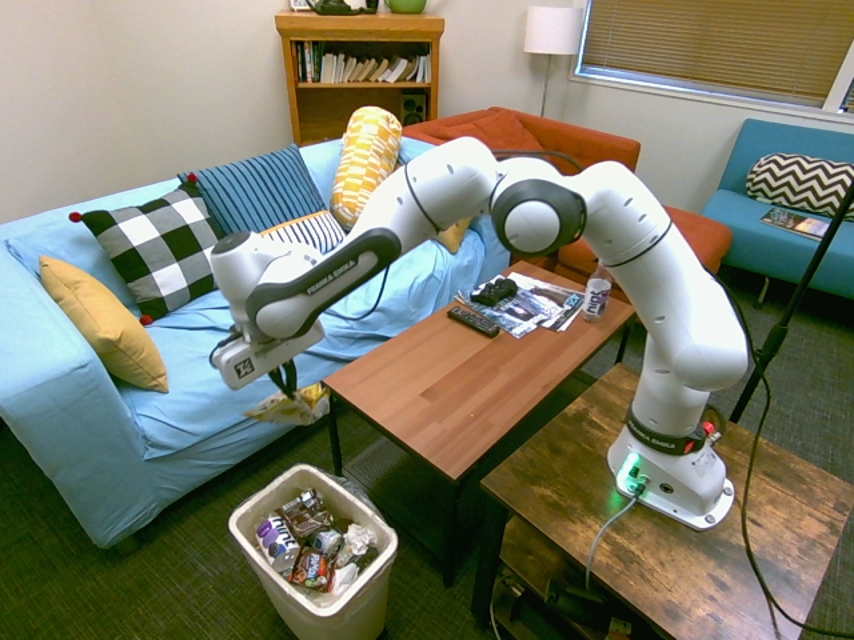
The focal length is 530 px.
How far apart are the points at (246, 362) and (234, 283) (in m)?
0.159
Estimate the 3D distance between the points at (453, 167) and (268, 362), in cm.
48.7
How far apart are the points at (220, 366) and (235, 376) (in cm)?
3.2
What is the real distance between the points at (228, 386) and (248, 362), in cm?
5.2
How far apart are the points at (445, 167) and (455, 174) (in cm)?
1.8
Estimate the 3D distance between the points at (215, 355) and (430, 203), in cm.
45.2
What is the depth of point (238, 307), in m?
0.866
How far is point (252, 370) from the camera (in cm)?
93.6
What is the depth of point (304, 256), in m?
0.840
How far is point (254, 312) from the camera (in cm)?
77.0
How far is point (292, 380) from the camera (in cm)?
101.5
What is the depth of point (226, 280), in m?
0.833
